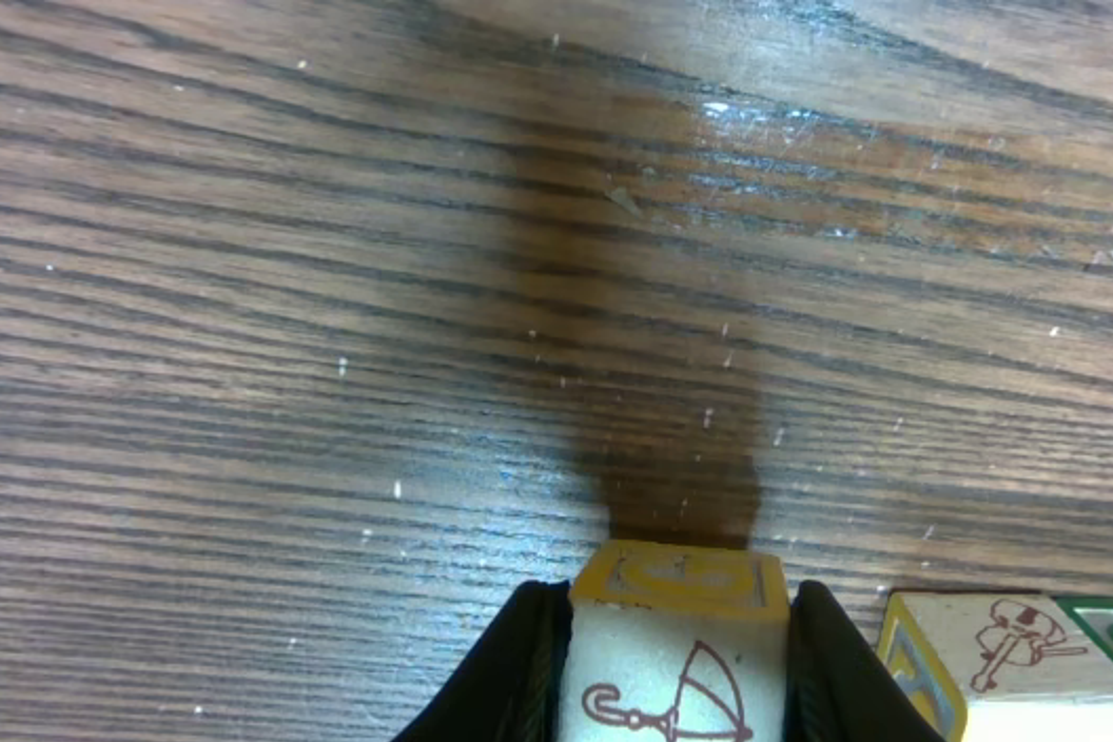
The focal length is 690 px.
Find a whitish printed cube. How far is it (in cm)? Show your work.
Location: (677, 654)
Edge pixels: (569, 647), (784, 661)
Size in the image = √((784 − 569)² + (661 − 647)²) = 215 px
True size ≈ 2.6 cm
Distance = focal length × true size ÷ size in the image = 690 × 2.6 ÷ 215 = 8.3 cm
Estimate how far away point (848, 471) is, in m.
0.120
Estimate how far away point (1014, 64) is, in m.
0.100
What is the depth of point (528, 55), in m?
0.095
